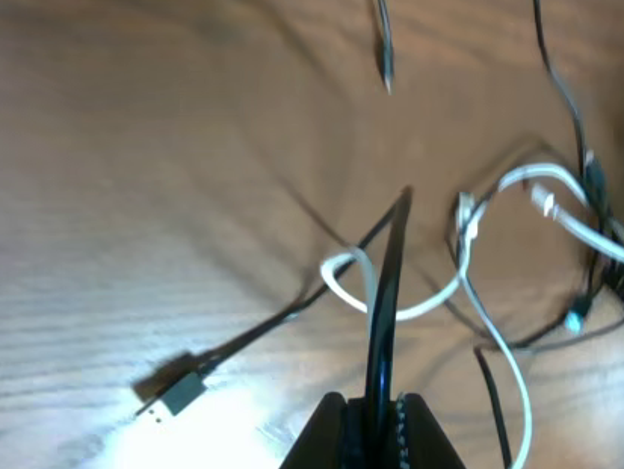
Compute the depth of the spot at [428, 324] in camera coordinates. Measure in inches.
Roughly 12.8 inches.

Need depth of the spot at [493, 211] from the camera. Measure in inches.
Roughly 13.3 inches.

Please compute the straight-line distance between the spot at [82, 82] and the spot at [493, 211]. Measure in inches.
Roughly 10.2 inches.

